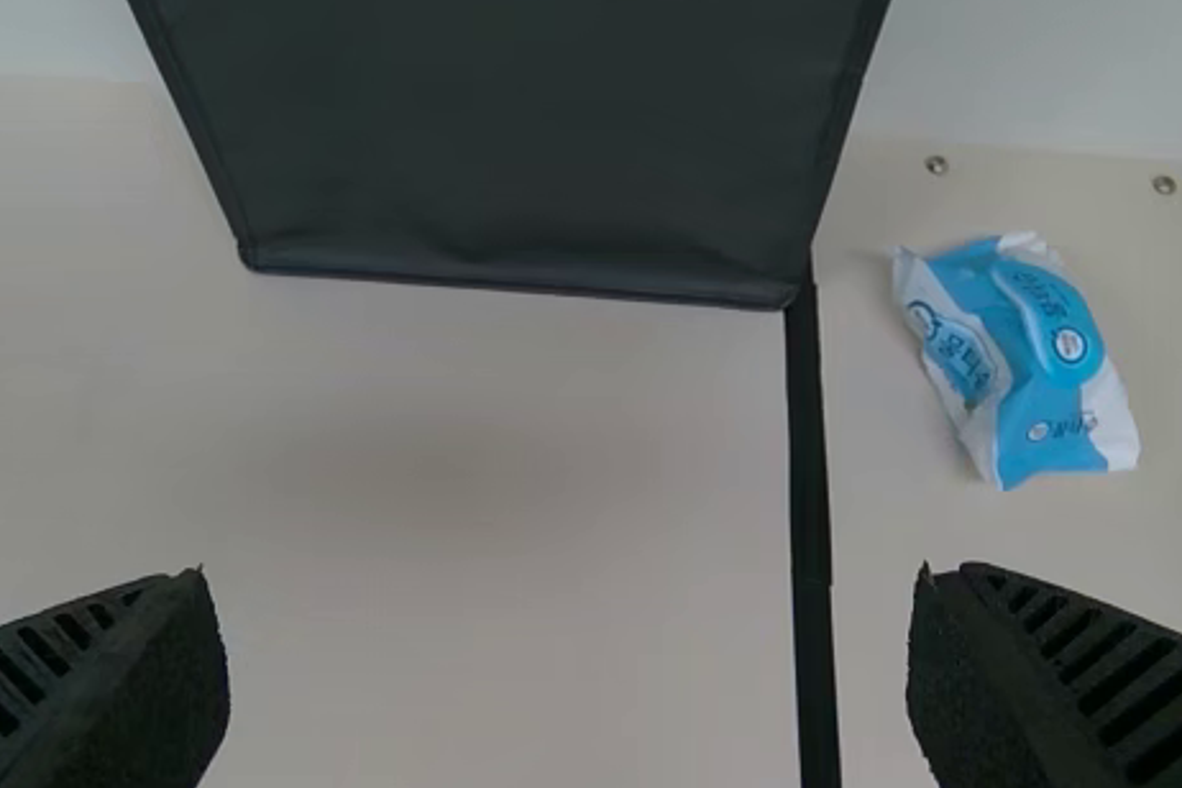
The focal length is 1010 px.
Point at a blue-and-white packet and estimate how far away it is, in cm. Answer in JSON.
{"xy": [1016, 359], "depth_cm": 46.5}
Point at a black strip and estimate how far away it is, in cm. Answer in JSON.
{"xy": [814, 661], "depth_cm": 45.5}
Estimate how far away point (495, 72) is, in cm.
41.1
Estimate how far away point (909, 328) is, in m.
0.538
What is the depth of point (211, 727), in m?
0.111
